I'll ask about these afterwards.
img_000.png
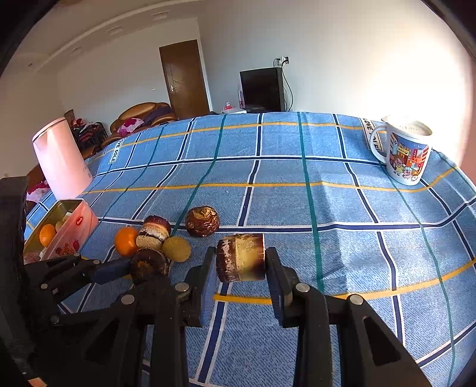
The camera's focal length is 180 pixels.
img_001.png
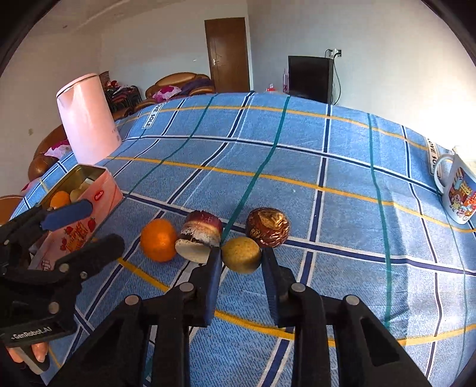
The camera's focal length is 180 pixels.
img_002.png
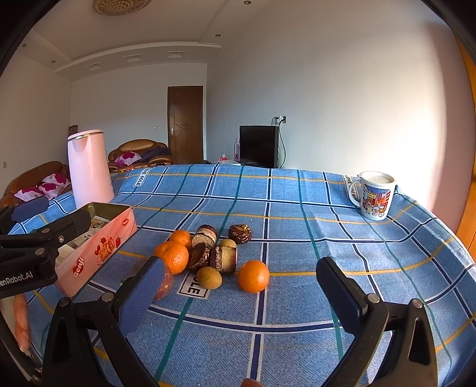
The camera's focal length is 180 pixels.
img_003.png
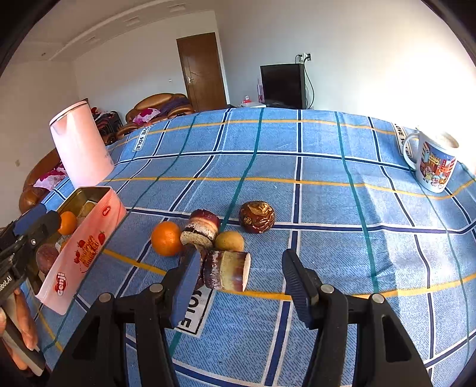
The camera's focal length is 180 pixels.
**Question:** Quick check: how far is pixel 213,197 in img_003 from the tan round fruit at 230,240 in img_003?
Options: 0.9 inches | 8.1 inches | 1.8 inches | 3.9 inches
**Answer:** 3.9 inches

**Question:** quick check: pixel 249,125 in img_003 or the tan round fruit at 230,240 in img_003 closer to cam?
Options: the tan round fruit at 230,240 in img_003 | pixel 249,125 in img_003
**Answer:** the tan round fruit at 230,240 in img_003

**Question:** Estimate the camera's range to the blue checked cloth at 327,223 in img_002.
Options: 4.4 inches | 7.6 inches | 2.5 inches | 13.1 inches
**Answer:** 13.1 inches

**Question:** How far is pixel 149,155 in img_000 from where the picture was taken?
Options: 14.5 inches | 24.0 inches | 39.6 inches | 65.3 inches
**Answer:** 14.5 inches

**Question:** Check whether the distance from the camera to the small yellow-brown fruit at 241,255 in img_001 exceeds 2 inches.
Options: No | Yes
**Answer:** Yes

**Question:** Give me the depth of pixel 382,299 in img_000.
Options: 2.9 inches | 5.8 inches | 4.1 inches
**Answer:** 4.1 inches

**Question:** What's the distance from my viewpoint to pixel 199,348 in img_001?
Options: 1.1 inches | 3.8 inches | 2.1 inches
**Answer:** 3.8 inches

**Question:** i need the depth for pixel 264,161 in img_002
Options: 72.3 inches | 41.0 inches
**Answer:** 72.3 inches

